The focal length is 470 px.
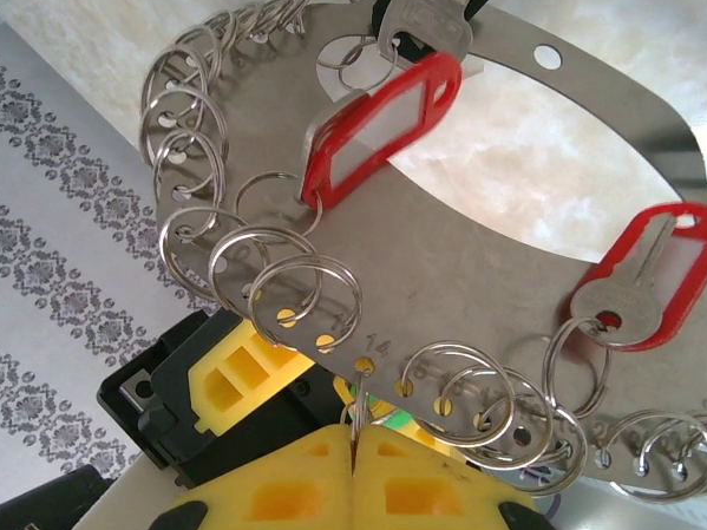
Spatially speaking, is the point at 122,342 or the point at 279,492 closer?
the point at 279,492

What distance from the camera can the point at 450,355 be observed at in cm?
10.2

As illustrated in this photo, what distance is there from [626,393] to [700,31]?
0.11 m

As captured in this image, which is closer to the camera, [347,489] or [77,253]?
[347,489]

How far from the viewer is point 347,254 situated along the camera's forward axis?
0.11m

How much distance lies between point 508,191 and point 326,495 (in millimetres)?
200

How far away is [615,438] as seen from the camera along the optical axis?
106mm

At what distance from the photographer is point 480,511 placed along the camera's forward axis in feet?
0.20

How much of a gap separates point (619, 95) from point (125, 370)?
0.630 ft

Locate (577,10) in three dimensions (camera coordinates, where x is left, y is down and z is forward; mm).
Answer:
(-73, -83, 152)

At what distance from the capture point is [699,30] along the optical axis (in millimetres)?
136

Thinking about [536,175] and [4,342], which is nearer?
[536,175]

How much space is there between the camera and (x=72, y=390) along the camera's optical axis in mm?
625

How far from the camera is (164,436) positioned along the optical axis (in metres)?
0.13

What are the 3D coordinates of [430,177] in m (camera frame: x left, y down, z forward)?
(-0.044, -0.050, 0.266)

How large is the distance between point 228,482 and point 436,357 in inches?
2.03

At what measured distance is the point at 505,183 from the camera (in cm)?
23.1

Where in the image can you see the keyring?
(509, 401)
